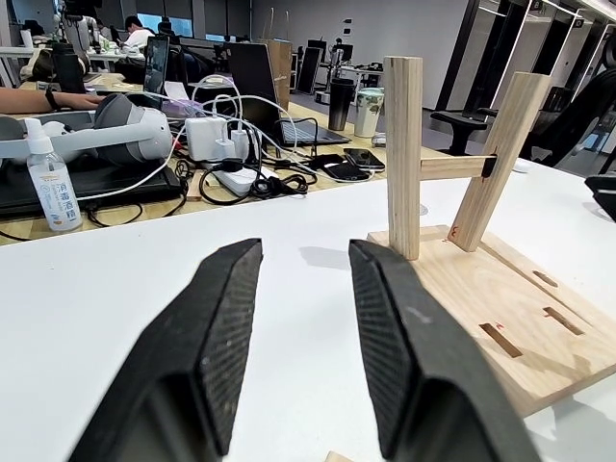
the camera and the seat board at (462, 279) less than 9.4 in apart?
No.

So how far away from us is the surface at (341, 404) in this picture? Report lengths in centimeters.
22.2 cm.

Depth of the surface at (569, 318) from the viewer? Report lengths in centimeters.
29.1 cm.

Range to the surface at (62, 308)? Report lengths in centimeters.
27.1 cm.

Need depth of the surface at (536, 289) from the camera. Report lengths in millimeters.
327 mm.

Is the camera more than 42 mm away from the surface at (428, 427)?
Yes.

